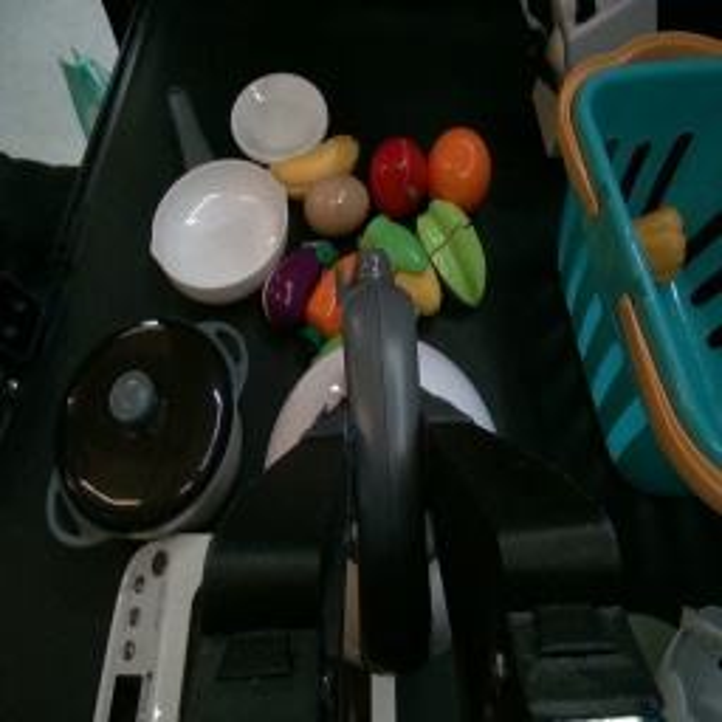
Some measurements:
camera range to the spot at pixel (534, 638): 69 mm
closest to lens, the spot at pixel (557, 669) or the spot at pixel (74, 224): the spot at pixel (557, 669)
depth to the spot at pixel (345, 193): 386 mm
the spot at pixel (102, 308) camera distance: 373 mm
